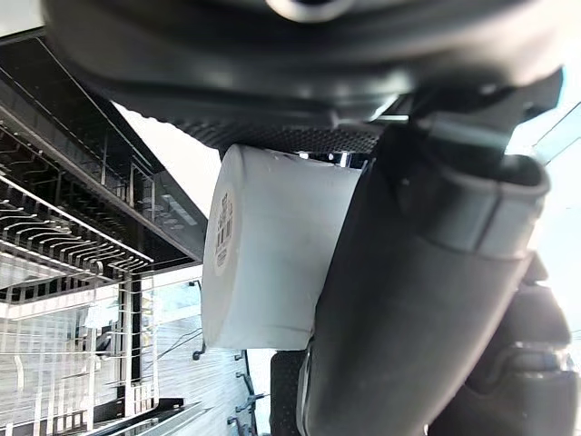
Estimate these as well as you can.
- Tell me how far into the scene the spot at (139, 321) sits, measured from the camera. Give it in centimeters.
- The spot at (139, 321) has a depth from the camera of 61.6 cm.
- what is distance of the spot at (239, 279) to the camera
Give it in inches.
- In camera coordinates, the spot at (239, 279) has a depth of 3.0 in.
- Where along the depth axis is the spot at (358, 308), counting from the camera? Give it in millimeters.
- In this image, the depth of the spot at (358, 308) is roughly 62 mm.
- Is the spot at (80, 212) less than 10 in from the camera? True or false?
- false
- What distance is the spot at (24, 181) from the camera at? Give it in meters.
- The spot at (24, 181) sits 0.355 m from the camera.
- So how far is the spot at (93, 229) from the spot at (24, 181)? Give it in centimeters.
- A string stretched from the spot at (93, 229) to the spot at (24, 181) would measure 14.5 cm.
